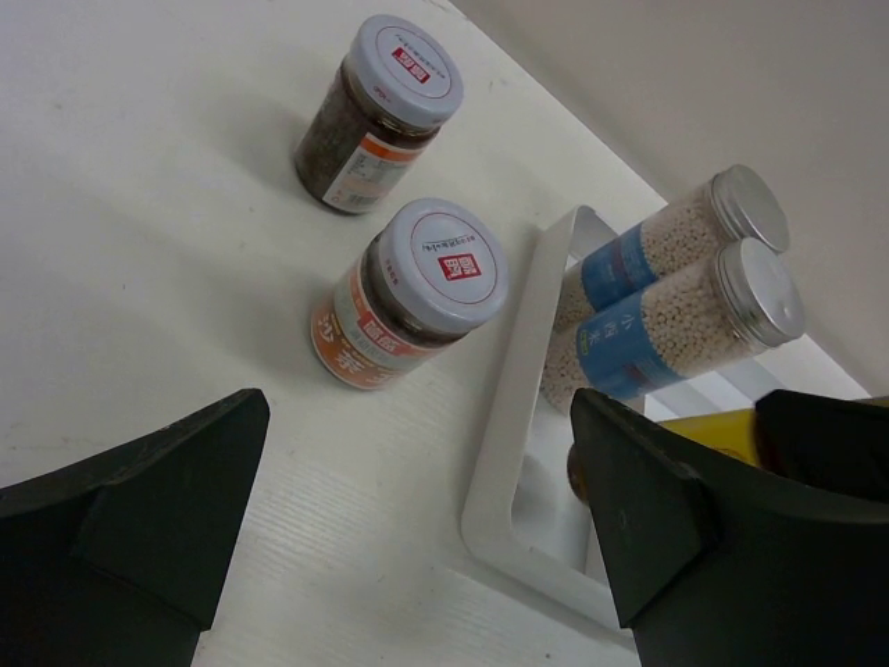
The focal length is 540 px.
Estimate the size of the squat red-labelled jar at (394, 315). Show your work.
Physical span: about 10.5 cm
Endpoints: (335, 375), (484, 226)
Apparent span = sqrt((484 - 335)^2 + (375 - 226)^2) = 211 px
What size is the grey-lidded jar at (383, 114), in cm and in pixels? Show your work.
Physical span: about 10.7 cm
Endpoints: (334, 209), (426, 34)
Apparent span = sqrt((426 - 334)^2 + (209 - 34)^2) = 198 px
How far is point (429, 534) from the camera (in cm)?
28.3
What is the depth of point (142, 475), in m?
0.089
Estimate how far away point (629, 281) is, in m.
0.343
